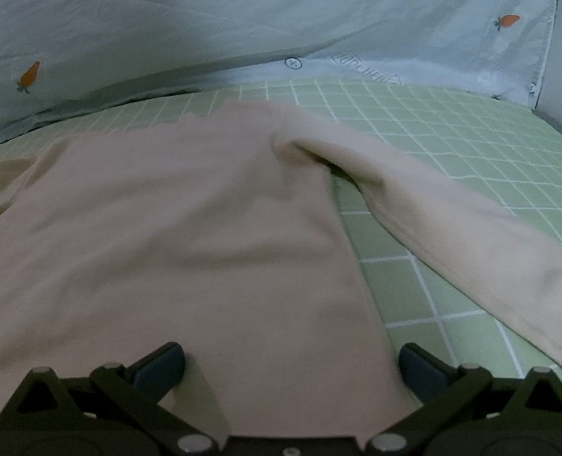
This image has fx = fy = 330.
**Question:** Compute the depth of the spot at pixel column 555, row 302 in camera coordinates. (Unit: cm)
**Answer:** 16.5 cm or so.

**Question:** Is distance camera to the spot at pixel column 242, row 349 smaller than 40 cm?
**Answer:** yes

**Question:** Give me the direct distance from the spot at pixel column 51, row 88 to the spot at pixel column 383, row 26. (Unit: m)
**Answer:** Around 0.511 m.

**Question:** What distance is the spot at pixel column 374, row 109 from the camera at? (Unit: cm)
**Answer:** The depth is 41.6 cm.

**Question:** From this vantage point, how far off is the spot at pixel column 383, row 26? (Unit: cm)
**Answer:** Around 44.6 cm.

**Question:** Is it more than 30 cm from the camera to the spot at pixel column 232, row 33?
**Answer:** yes

